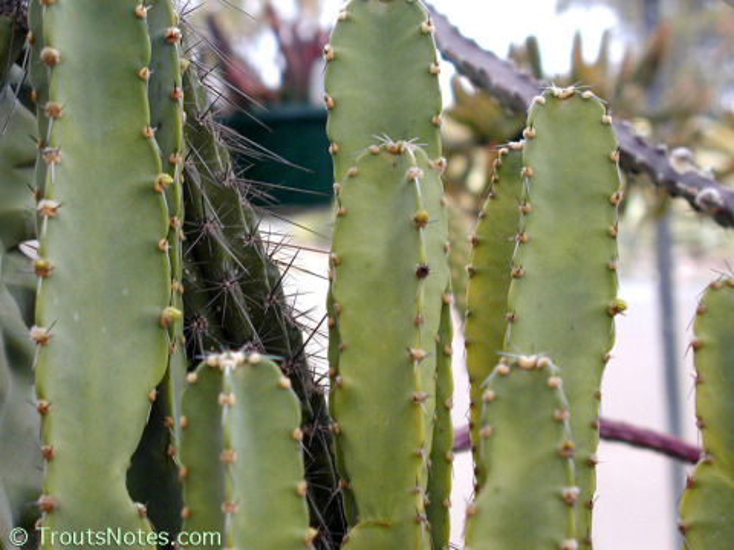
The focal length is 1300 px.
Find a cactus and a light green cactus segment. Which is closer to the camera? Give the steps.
Cactus: pixel (491, 283), depth ~ 76.5 cm
Light green cactus segment: pixel (569, 260), depth ~ 69.1 cm
Comparison: 69.1 < 76.5
Closer: light green cactus segment
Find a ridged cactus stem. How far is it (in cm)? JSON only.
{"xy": [248, 292], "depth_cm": 74.5}
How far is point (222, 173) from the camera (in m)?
0.74
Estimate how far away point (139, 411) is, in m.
0.63
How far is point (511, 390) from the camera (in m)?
0.60
